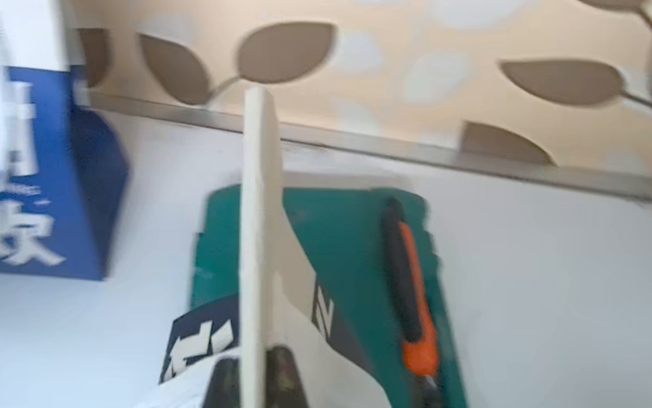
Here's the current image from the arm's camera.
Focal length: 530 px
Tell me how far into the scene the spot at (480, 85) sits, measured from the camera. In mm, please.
About 513 millimetres
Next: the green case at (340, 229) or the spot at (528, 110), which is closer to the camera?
The green case at (340, 229)
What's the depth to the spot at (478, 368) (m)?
About 0.466 metres
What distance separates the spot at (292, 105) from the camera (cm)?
About 55.2 centimetres
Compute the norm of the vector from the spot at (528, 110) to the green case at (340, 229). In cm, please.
About 22.5 centimetres
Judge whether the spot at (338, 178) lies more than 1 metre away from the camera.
Nope
